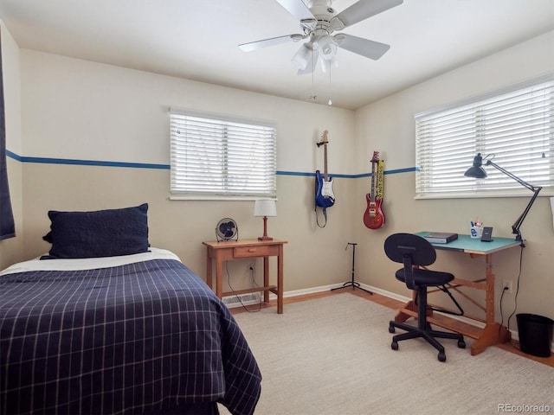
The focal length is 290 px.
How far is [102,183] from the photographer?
8.92 ft

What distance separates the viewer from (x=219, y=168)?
3232 mm

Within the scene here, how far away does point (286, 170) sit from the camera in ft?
11.8

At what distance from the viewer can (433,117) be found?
3.09 metres

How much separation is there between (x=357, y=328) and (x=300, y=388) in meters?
1.02

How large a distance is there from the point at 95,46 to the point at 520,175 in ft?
12.1

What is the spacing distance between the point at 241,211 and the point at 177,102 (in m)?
1.34

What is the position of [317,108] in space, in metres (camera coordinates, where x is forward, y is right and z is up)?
(3.80, 0.52, 1.29)

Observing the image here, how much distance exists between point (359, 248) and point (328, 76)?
7.27ft

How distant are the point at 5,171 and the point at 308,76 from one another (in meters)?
2.66

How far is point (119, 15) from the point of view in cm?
204

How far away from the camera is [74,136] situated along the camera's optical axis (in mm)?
2631

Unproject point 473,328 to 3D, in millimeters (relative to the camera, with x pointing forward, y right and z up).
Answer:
(2580, 1730, -1066)

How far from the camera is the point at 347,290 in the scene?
3.84m

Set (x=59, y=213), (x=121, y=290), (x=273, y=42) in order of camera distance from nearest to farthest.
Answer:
(x=121, y=290) < (x=273, y=42) < (x=59, y=213)

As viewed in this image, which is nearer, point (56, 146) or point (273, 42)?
point (273, 42)

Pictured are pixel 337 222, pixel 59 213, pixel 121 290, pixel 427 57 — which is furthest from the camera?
pixel 337 222

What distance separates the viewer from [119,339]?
1.06 m

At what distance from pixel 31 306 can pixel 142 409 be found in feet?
1.82

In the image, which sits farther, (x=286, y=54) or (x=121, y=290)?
(x=286, y=54)

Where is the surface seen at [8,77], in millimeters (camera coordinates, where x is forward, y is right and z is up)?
(2230, -2051, 994)

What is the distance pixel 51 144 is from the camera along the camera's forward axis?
101 inches

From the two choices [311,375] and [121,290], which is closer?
[121,290]
